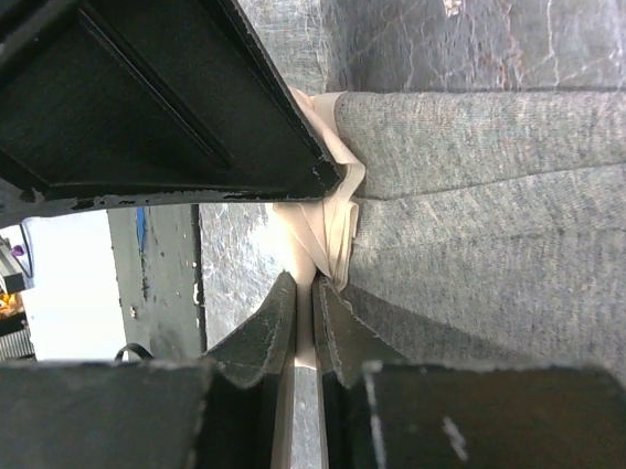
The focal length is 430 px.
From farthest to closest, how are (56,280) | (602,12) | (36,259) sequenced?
(36,259) > (56,280) > (602,12)

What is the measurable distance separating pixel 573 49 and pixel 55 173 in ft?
0.36

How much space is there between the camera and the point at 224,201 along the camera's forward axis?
0.375ft

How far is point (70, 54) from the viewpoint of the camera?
0.08 meters

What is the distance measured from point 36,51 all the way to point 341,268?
0.10 metres

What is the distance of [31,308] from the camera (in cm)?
64.9

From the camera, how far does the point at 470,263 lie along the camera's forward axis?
114 mm

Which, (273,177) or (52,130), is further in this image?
(273,177)

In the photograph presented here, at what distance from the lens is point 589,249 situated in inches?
3.66

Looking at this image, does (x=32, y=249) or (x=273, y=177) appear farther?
(x=32, y=249)

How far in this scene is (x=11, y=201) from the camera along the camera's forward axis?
0.08 meters

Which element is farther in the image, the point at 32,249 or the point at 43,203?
the point at 32,249

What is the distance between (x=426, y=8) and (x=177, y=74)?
0.06 m

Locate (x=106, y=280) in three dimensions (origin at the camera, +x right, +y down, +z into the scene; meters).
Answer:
(-0.164, 0.037, 0.341)

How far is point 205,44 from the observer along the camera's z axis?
0.09m

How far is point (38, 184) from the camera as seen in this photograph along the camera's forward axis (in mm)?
86

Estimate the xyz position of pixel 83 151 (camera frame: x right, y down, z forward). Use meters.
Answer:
(-0.049, -0.018, 0.090)

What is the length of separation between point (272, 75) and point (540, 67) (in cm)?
6.0

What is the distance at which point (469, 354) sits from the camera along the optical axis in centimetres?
12.1

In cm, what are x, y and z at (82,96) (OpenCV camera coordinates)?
(-4.6, -2.8, 8.5)

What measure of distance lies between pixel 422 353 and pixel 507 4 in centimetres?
9.6

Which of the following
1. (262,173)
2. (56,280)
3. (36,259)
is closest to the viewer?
(262,173)

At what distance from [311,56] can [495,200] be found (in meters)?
0.07
